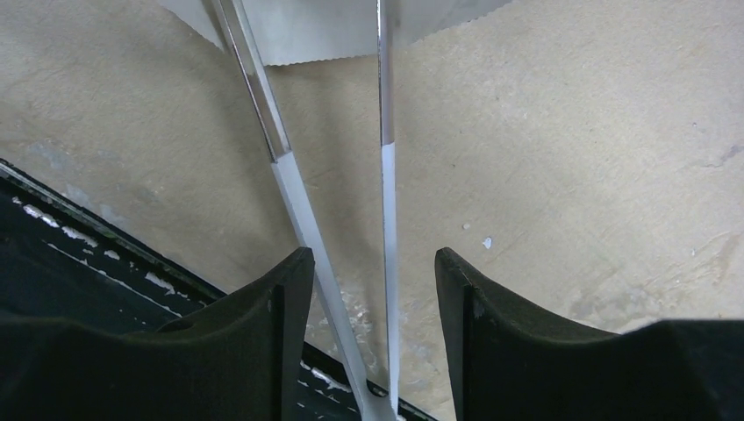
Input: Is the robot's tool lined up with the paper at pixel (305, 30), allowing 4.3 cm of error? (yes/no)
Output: no
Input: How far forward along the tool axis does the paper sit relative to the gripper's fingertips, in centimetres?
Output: 7.6 cm
